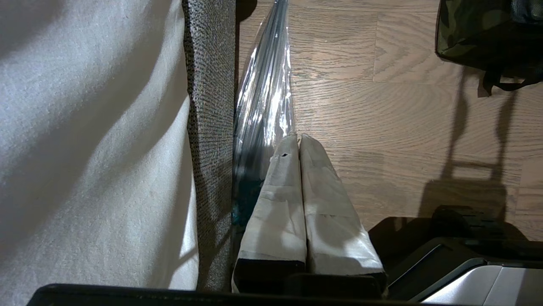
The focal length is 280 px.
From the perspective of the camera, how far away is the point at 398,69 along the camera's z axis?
0.530 meters

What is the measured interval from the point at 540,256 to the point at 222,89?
43.0cm

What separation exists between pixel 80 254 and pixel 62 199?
0.023 metres

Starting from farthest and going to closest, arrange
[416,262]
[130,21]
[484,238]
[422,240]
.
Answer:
[422,240], [484,238], [416,262], [130,21]

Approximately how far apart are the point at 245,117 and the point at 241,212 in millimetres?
169

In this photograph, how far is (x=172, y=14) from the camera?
0.610 ft

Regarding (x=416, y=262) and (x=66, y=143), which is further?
(x=416, y=262)

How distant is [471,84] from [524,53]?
0.106 meters

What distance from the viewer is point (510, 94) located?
0.530 m

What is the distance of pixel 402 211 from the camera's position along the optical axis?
0.558 metres

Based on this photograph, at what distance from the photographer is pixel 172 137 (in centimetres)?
19.0

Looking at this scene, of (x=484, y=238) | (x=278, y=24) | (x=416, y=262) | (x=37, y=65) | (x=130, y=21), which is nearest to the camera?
(x=37, y=65)

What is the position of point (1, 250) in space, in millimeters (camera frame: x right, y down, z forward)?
(-76, 27, 76)

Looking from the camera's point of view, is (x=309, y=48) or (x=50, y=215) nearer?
(x=50, y=215)

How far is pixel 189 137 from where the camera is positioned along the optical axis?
23.2 centimetres

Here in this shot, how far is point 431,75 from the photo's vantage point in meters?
0.529

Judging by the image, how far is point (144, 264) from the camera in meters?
0.139

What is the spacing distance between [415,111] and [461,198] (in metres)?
0.201

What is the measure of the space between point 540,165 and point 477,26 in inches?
13.03

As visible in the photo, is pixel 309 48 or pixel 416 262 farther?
pixel 309 48

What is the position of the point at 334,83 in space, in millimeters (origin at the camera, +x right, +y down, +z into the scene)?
(122, -143, 536)

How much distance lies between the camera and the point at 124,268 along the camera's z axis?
12.4 centimetres

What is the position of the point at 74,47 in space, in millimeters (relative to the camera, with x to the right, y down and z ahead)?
(-72, -40, 99)
